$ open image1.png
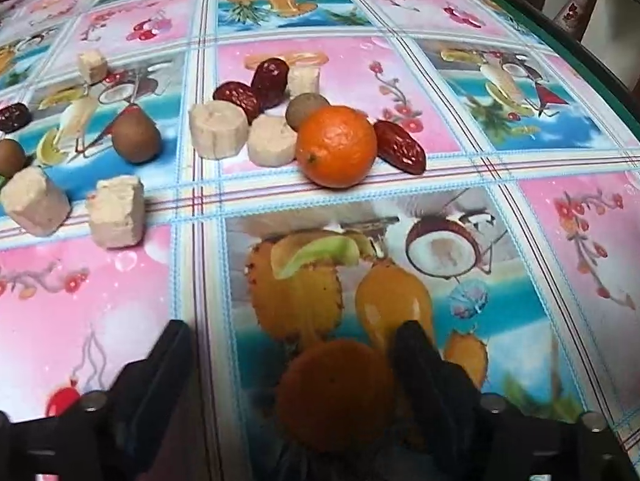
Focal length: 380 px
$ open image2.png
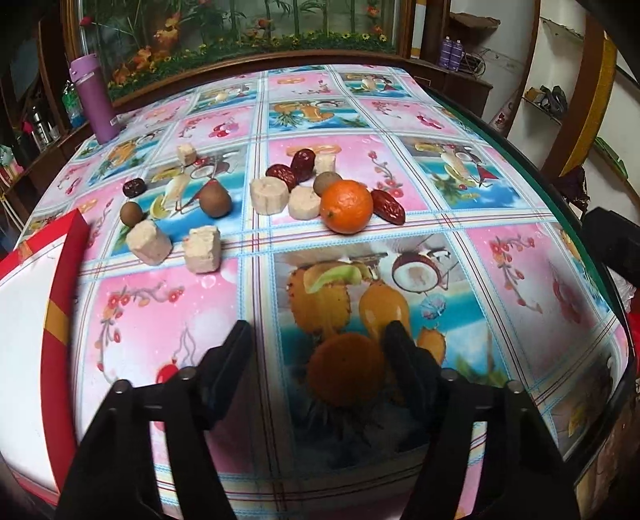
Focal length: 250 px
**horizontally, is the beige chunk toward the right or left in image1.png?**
left

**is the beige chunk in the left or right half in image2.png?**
left

